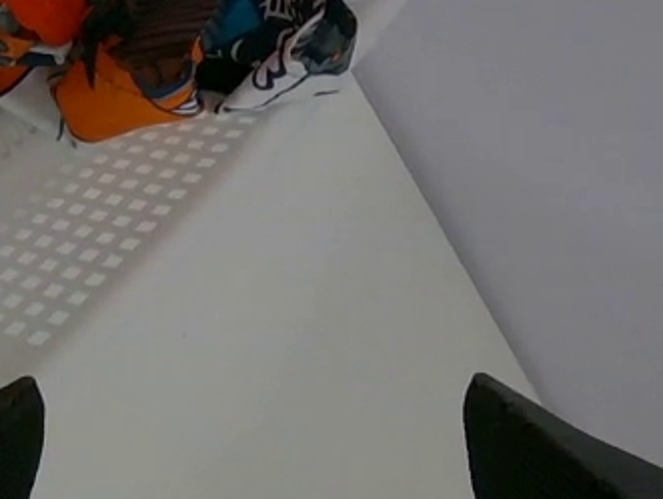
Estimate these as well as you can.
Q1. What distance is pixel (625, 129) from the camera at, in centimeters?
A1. ~47.6 centimeters.

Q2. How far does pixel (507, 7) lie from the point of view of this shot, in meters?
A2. ~0.448 meters.

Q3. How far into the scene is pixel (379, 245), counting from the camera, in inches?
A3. ~22.0 inches.

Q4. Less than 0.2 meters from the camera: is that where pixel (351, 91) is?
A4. No.

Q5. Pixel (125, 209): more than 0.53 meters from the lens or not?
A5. No.

